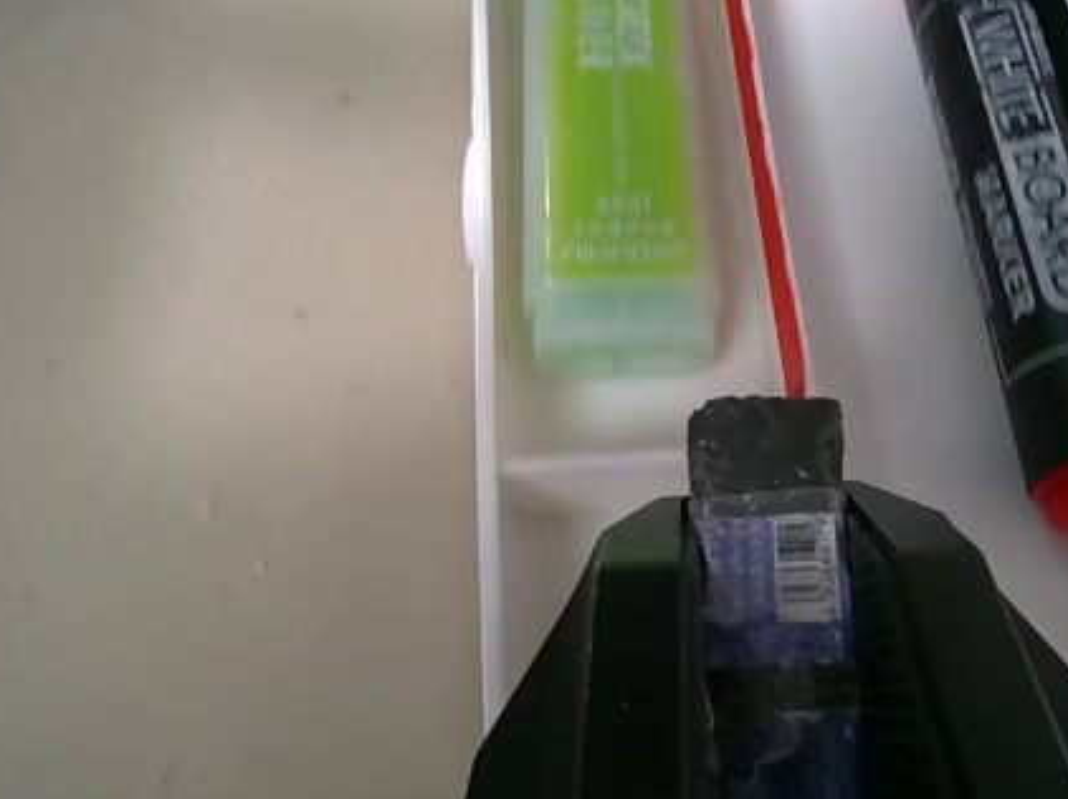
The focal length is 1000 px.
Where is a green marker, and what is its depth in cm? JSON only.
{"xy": [618, 256], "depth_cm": 11.8}
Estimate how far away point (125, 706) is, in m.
0.11
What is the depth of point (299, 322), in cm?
13.2
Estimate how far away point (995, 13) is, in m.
0.13
